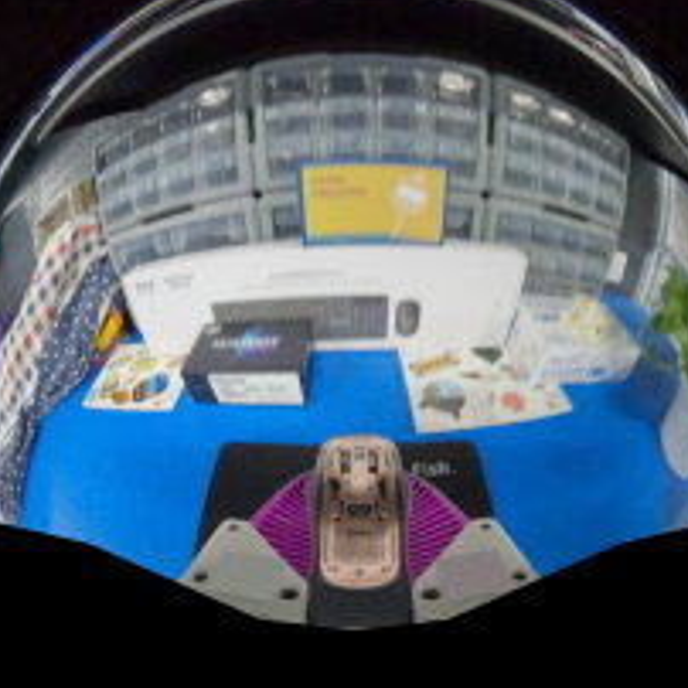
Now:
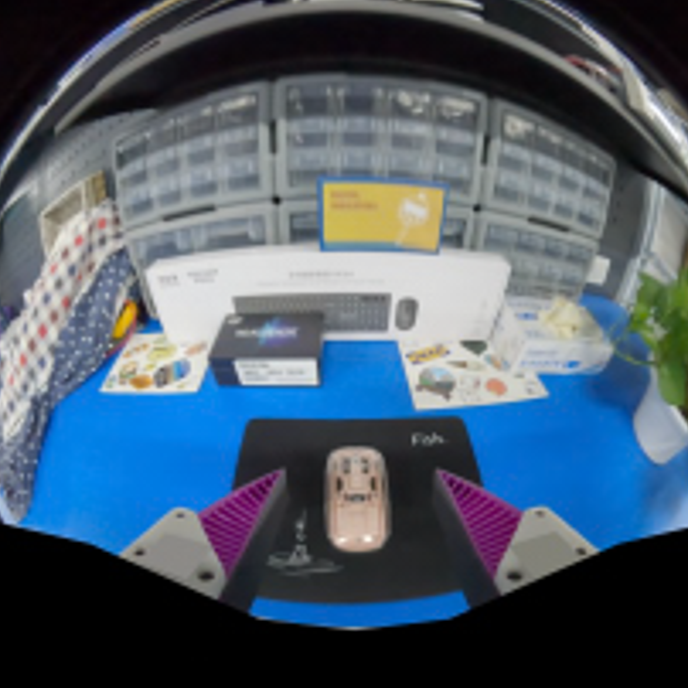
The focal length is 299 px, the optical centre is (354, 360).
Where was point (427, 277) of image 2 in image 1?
[430, 274]
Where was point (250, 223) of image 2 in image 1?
[230, 221]
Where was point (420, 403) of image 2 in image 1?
[424, 424]
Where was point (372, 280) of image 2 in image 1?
[366, 280]
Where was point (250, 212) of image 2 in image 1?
[229, 209]
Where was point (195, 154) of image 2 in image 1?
[172, 151]
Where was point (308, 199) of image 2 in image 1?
[290, 190]
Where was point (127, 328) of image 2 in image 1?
[112, 339]
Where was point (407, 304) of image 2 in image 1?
[407, 307]
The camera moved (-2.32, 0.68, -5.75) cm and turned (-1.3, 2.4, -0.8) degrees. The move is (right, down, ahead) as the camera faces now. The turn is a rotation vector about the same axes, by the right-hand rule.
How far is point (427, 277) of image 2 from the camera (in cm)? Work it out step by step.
Match in image 1: (430, 274)
Lens distortion: small
Corrected for the turn = (430, 274) rotated by (1.3, -2.4, 0.8) degrees = (418, 268)
Shift in x = 418 − 427 = -9 px, too small to triangulate
Depth by eye ≈ 38.6 cm
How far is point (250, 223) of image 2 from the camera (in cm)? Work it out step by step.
Match in image 1: (230, 221)
Lens distortion: too large to triangulate
Depth by eye ≈ 38.5 cm
